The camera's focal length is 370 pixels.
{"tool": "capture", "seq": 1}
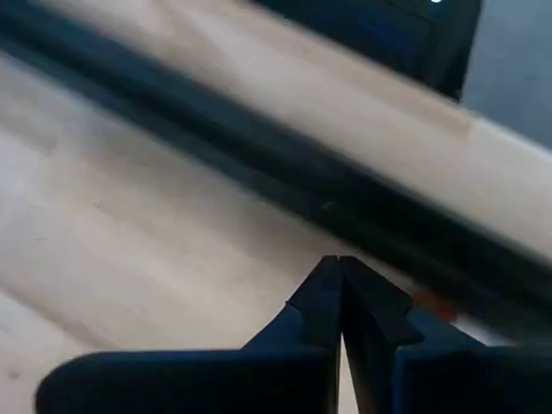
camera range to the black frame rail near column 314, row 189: 109 millimeters.
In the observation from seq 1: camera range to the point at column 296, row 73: 105 millimeters.
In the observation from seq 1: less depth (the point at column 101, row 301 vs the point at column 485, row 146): The point at column 485, row 146.
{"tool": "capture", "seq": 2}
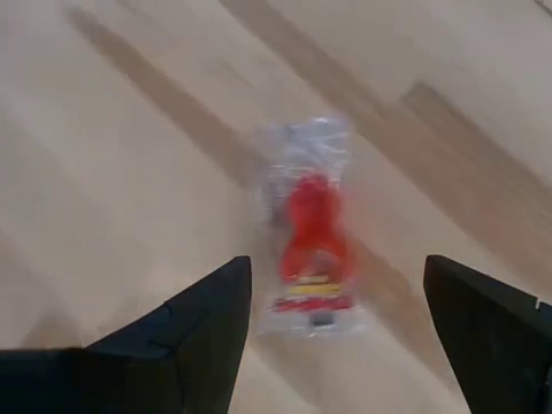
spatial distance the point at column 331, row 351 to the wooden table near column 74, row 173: 126 millimeters.
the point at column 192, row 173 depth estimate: 147 millimeters.
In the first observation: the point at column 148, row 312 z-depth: 144 millimeters.
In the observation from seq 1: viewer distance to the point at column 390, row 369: 60 millimeters.
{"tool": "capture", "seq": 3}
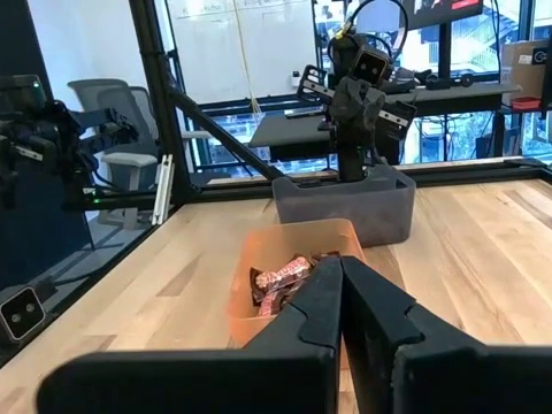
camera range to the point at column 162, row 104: 744 millimeters.
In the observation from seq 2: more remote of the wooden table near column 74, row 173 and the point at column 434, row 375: The wooden table near column 74, row 173.
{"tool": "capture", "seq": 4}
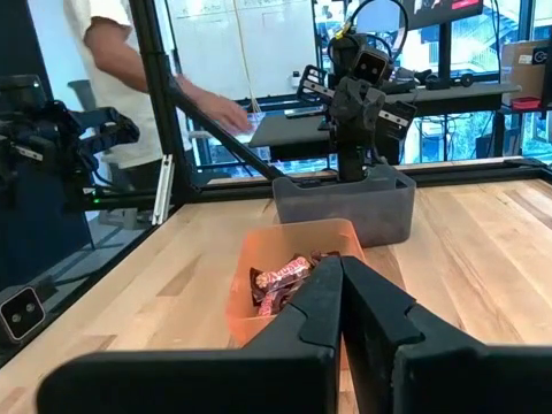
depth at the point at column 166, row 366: 36 millimeters.
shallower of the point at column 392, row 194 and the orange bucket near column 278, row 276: The orange bucket near column 278, row 276.
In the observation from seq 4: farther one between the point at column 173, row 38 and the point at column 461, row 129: The point at column 173, row 38.
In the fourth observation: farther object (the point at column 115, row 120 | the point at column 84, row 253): The point at column 84, row 253.
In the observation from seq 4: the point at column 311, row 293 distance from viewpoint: 78 millimeters.
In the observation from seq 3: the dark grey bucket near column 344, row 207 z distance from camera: 478 millimeters.
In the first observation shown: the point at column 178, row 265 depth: 137 millimeters.
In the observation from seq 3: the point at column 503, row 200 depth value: 605 millimeters.
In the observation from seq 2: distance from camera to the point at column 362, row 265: 134 millimeters.
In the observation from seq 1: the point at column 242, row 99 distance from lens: 110 millimeters.
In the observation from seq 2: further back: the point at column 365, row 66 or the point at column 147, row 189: The point at column 147, row 189.
